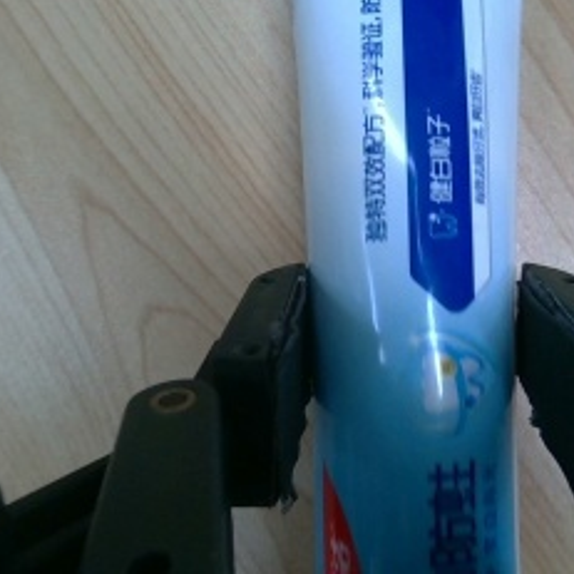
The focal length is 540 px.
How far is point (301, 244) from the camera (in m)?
0.121
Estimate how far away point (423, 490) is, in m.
0.080
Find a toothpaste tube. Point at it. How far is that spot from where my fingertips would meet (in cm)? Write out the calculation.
Where the fingertips would meet: pixel (409, 306), depth ~ 11.2 cm
Toothpaste tube: pixel (406, 41), depth ~ 8.0 cm
Ahead = object depth - fingertip depth = 8.0 - 11.2 = -3.2 cm
Right of the fingertips ~ -0.3 cm
Down from the fingertips ~ -4.1 cm
Total distance = sqrt(ahead**2 + right**2 + down**2) = sqrt((-3.2)**2 + (-0.3)**2 + (-4.1)**2) = 5.2 cm
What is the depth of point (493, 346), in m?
0.083
